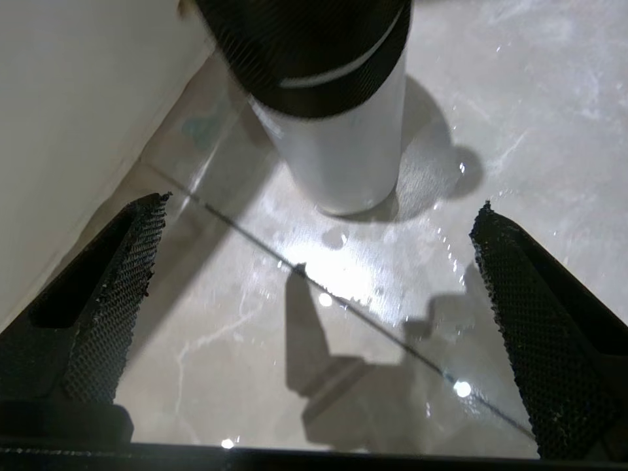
Question: Compare the depth of the spot at pixel (562, 281) and the spot at pixel (31, 392). Which is farther?
[1] the spot at pixel (562, 281) [2] the spot at pixel (31, 392)
Answer: 1

Question: If I'm looking through this camera, how far away is the spot at pixel (625, 381)?
[1] 7 centimetres [2] 16 centimetres
Answer: 1

Question: In the actual world, the spot at pixel (603, 423) is how far from the spot at pixel (562, 281) (centimeters)? Roughly is fine.
Answer: 3 centimetres

Question: In the actual world, the spot at pixel (24, 384) is how far from the spot at pixel (625, 381)?
[1] 5 centimetres [2] 10 centimetres
Answer: 2

Question: From this vantage point, how far off is the spot at pixel (24, 384)?
[1] 1 centimetre [2] 3 centimetres [3] 6 centimetres [4] 2 centimetres
Answer: 3

